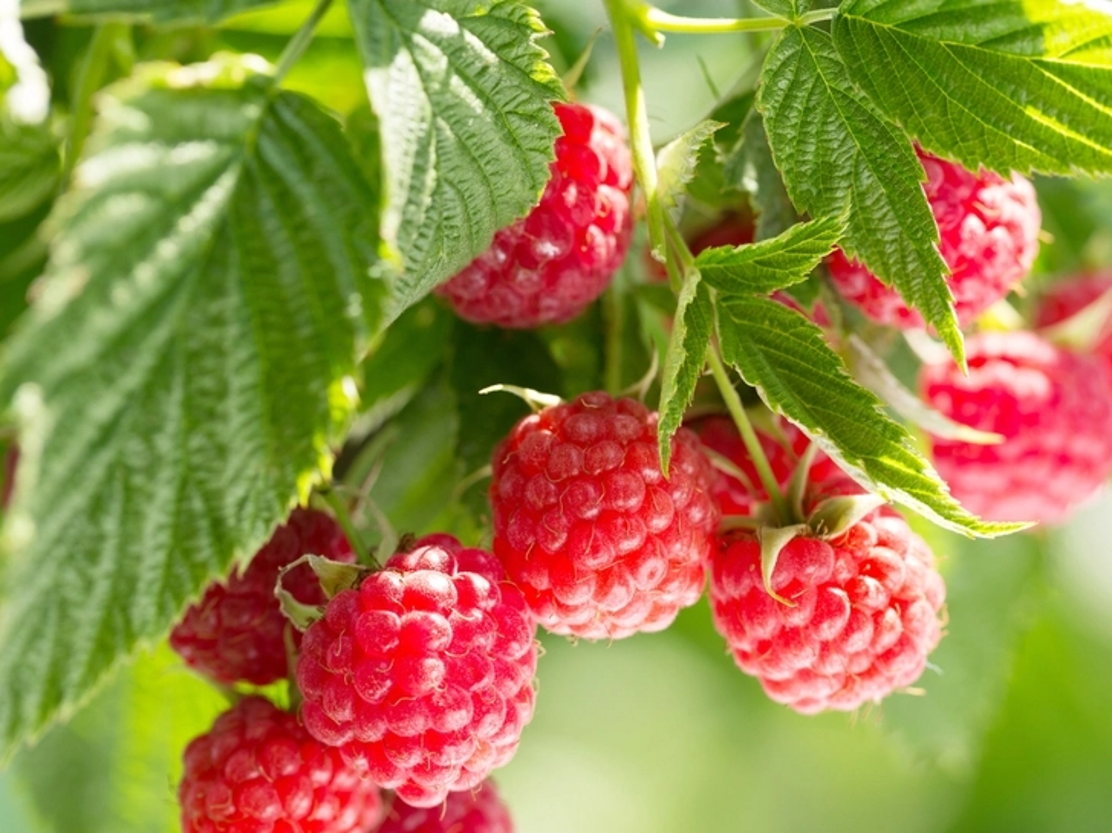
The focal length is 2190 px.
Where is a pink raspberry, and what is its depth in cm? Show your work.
Pixel: (424, 670)
Endpoints: (378, 783), (470, 551)
Apparent span = sqrt((470 - 378)**2 + (783 - 551)**2) = 250 px
Actual span ~ 2.1 cm
Distance from the camera = focal length * actual span / apparent span = 2190 * 2.1 / 250 = 18.4 cm
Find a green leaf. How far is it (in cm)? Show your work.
Pixel: (855, 171)
Endpoints: (779, 34), (962, 355)
Apparent span = sqrt((962 - 779)**2 + (355 - 34)**2) = 369 px
Actual span ~ 3.1 cm
Distance from the camera = focal length * actual span / apparent span = 2190 * 3.1 / 369 = 18.4 cm
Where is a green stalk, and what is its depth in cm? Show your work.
Pixel: (748, 436)
Endpoints: (708, 349), (788, 521)
Apparent span = sqrt((788 - 708)**2 + (521 - 349)**2) = 190 px
Actual span ~ 1.6 cm
Distance from the camera = focal length * actual span / apparent span = 2190 * 1.6 / 190 = 18.4 cm
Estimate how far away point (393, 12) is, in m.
0.176
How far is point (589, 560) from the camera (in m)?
0.184
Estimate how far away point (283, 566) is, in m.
0.195
